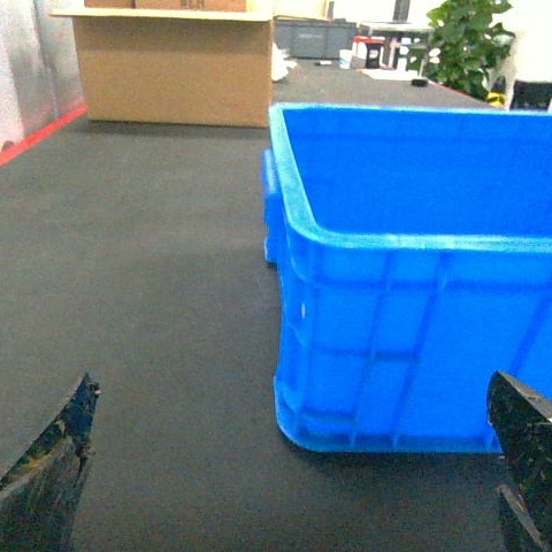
To be level with the blue box at (x=438, y=242), the gripper must still advance 0.128 m.
Aligning the TCP with the blue box at (x=438, y=242) requires a shift to the right.
